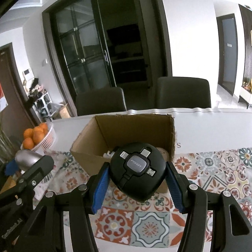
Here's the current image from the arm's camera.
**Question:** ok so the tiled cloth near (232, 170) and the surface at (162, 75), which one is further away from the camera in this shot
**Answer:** the surface at (162, 75)

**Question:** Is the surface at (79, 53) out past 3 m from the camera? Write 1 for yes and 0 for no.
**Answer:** 0

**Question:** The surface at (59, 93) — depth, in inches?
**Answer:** 64.5 in

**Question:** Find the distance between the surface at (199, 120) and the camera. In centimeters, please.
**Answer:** 46.7 cm

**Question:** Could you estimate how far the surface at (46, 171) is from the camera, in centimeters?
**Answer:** 10.2 cm

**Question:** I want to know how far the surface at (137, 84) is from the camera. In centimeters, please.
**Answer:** 307.3 cm

